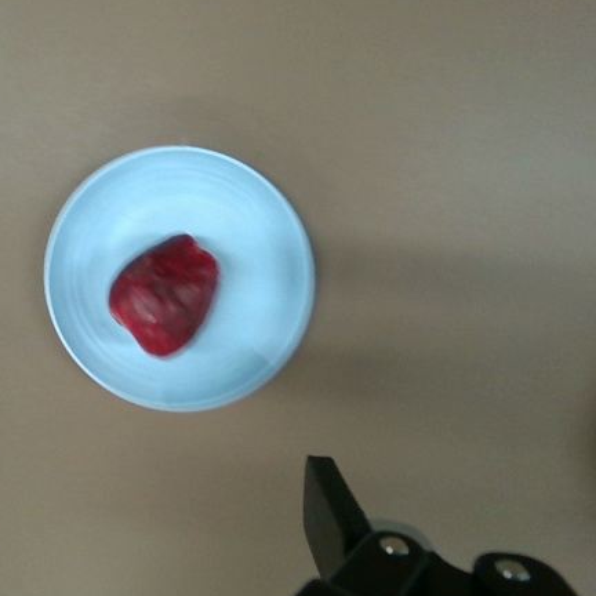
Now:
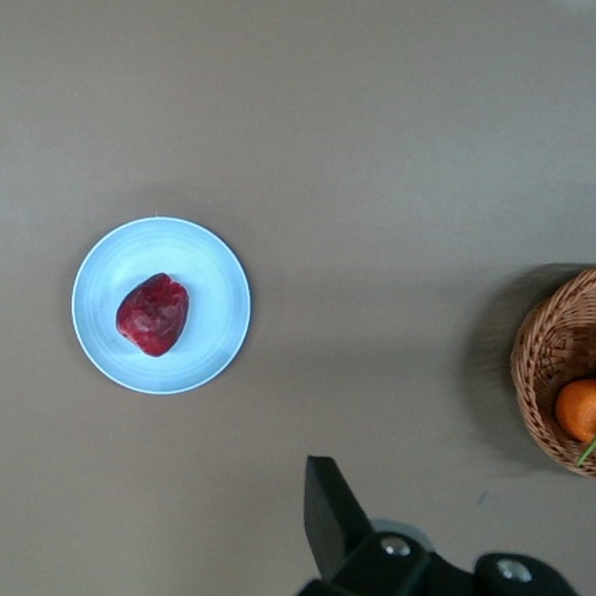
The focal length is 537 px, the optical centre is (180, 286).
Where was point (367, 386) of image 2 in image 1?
[464, 428]
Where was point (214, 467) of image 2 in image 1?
[229, 513]
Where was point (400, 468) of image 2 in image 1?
[494, 545]
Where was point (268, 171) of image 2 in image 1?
[362, 92]
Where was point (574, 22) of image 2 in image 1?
out of view
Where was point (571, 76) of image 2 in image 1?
out of view
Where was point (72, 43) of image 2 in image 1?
out of view
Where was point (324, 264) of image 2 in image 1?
[429, 244]
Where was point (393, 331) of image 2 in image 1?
[516, 354]
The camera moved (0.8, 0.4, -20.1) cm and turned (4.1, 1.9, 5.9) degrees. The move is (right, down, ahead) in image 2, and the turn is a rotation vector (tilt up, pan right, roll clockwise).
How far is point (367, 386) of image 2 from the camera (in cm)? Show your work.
In image 1: (464, 428)
Lens distortion: small
Without the rotation = (464, 428) rotated by (-4.1, -1.9, -5.9) degrees = (462, 438)
Disparity in x = 462 - 367 = 95 px
Pixels from centre = 462 - 180 = 282 px
Depth = (focal length * move right - pixels from centre * move ahead) / disparity = (537 * 0.8 - 282 * (-20.1)) / 95 = (429.6 - (-5668.2)) / 95 = 6097.8 / 95 = 64.2 cm
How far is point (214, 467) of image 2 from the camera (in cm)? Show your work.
In image 1: (229, 513)
Lens distortion: small
Without the rotation = (229, 513) rotated by (-4.1, -1.9, -5.9) degrees = (238, 553)
Disparity in y = 553 - 467 = 86 px
Pixels from centre = 553 - 286 = 267 px
Depth = (focal length * move down - pixels from centre * move ahead) / disparity = (537 * 0.4 - 267 * (-20.1)) / 86 = (214.8 - (-5366.7)) / 86 = 5581.5 / 86 = 64.9 cm
